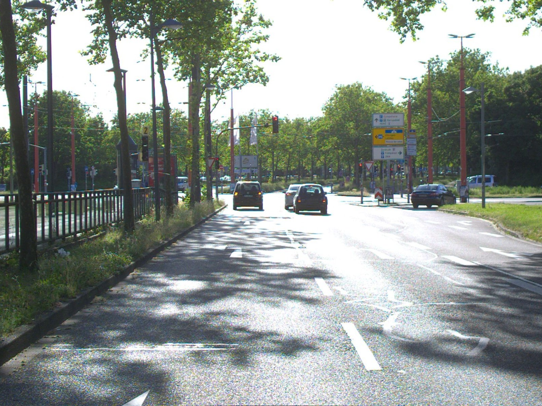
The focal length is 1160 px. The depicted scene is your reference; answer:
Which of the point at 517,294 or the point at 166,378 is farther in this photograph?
the point at 517,294

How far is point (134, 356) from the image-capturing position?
10473mm

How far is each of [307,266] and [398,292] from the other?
17.0ft

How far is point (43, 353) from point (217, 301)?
4.77 m

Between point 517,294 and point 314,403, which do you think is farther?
point 517,294

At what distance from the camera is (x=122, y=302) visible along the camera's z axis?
1479 cm

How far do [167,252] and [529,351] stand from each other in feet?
45.5

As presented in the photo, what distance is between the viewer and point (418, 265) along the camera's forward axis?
21638 millimetres

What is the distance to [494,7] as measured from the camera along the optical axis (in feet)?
132

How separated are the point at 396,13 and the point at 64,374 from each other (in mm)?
32571

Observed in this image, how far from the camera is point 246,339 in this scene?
11.4 m

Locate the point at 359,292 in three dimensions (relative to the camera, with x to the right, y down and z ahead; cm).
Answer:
(123, 124, 1621)

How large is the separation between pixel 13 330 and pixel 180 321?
2.92 metres

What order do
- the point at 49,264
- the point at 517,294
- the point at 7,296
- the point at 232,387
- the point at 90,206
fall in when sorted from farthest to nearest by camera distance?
the point at 90,206 > the point at 49,264 > the point at 517,294 > the point at 7,296 > the point at 232,387

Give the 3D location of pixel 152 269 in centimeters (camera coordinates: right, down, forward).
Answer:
(-201, 113, 1971)

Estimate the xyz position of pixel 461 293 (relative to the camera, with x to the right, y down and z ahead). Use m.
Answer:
(2.67, 1.26, 16.26)

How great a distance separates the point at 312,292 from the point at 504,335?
4.87 metres

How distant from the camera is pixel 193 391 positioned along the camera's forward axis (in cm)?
861

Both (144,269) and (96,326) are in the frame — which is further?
(144,269)

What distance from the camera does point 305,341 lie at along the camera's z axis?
11.2 metres

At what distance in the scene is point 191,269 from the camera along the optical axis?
66.2 feet

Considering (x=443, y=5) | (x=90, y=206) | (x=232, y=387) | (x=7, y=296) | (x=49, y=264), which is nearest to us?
(x=232, y=387)

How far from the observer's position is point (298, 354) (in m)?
10.4
